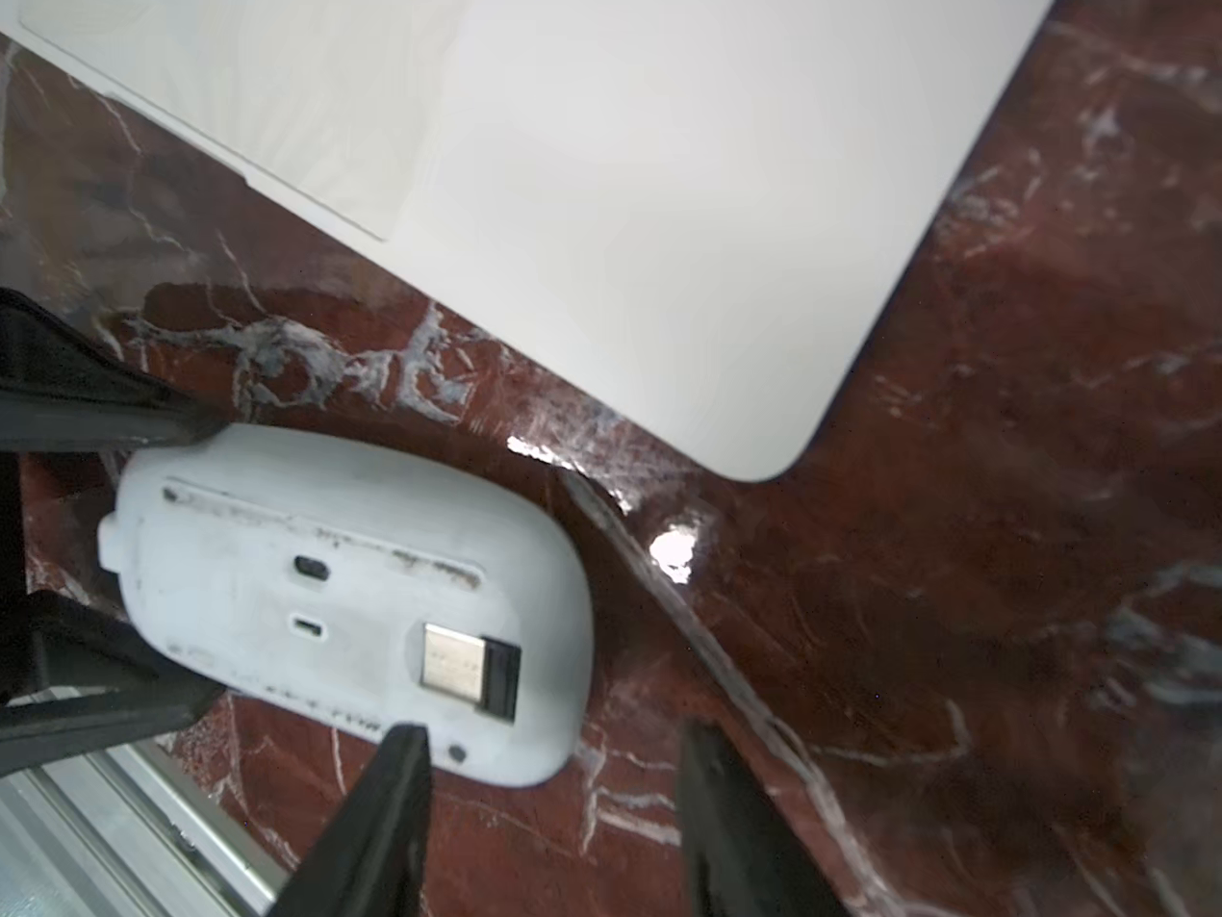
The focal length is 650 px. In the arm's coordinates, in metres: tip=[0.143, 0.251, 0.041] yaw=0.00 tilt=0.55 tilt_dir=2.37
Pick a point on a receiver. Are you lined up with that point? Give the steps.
Receiver: pixel (469, 672)
Going straight down, the gripper lands at: (628, 650)
Gap right in the picture ≈ -0.022 m
Gap up in the picture ≈ 0.002 m
Picture right, in the arm's axes = (cos(yaw), sin(yaw)) = (cos(0.00), sin(0.00)) = (1.000, 0.000)
Picture up, in the arm's axes = (-sin(yaw), cos(yaw)) = (0.000, 1.000)
Move = gap right · picture right + gap up · picture up = -0.022 · (1.000, 0.000) + 0.002 · (0.000, 1.000) = (-0.022, 0.002) m
Target = tip + move = (0.143, 0.251) + (-0.022, 0.002) = (0.121, 0.253) m
Distance to move = √((-0.022)² + 0.002²) = 0.022 m
Lined up (within 0.02 m)? 0.022 ≥ 0.02, so no
